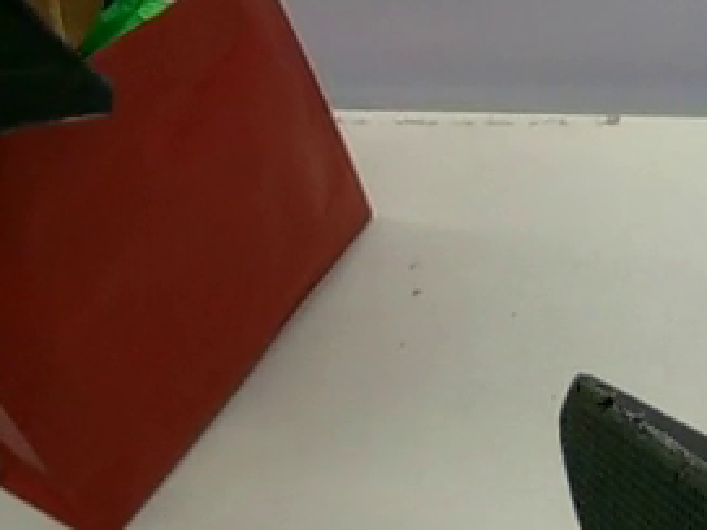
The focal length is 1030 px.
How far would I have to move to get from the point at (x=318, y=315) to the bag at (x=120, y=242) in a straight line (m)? 0.186m.
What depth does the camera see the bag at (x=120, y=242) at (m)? 0.554m.
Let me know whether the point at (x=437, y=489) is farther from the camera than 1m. No.
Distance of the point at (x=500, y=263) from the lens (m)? 0.696m.
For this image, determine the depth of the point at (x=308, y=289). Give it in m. 0.698m.
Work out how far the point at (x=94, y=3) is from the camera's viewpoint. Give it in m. 0.631m.
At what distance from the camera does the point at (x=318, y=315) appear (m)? 0.701m.
